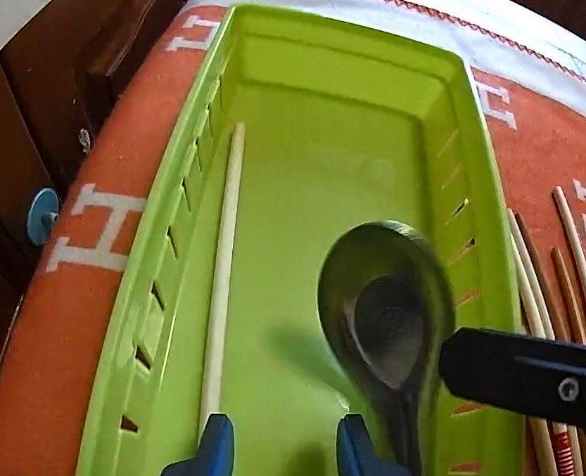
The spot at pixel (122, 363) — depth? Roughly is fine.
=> I'd estimate 10 centimetres.
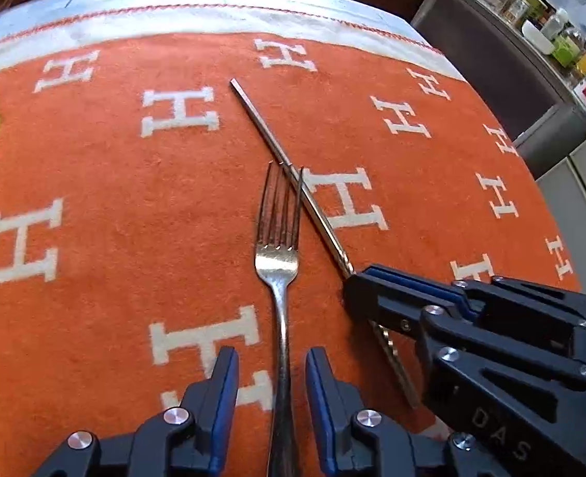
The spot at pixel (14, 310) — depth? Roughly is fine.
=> I'd estimate 10 centimetres.
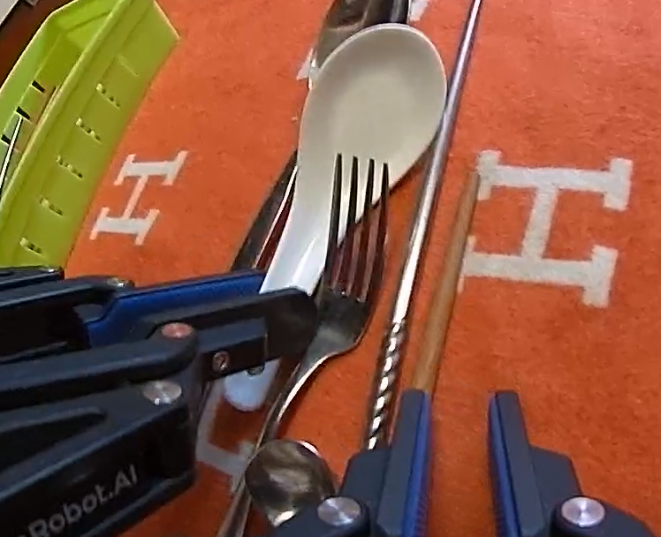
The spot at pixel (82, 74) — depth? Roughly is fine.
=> I'd estimate 23 centimetres.
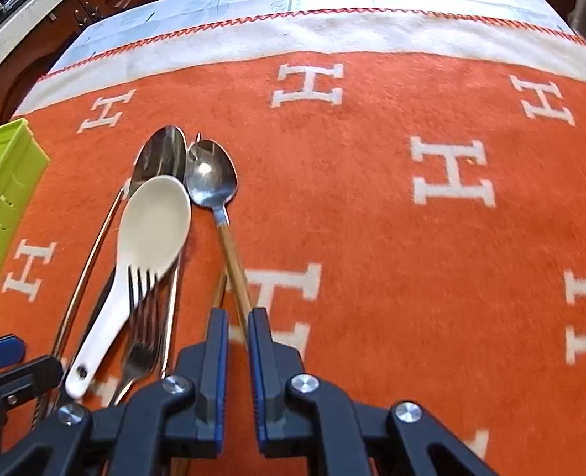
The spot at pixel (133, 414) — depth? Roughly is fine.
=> I'd estimate 6 centimetres.
